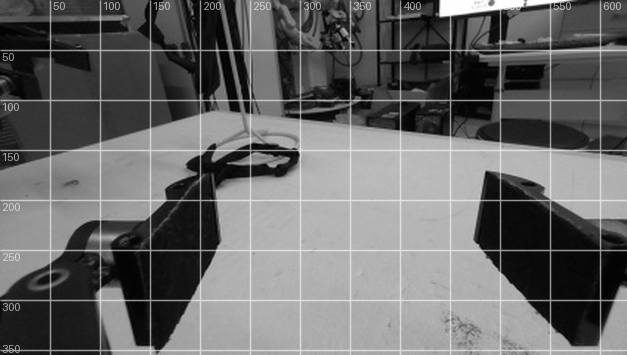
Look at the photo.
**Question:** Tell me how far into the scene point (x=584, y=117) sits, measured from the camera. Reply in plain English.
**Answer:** That's 1.56 m.

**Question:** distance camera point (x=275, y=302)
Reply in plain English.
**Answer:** I'd estimate 0.19 m.

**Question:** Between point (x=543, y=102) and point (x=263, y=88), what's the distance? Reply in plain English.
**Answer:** My estimate is 1.74 m.

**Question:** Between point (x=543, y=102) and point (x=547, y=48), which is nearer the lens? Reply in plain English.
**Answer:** Point (x=547, y=48) is closer.

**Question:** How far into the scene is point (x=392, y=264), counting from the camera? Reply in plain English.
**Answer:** Close to 0.22 m.

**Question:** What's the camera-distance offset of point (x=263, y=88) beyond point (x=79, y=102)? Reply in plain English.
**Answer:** It's 0.72 m farther away.

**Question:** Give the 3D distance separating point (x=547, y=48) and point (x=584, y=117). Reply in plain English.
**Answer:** Around 0.56 m, point to point.

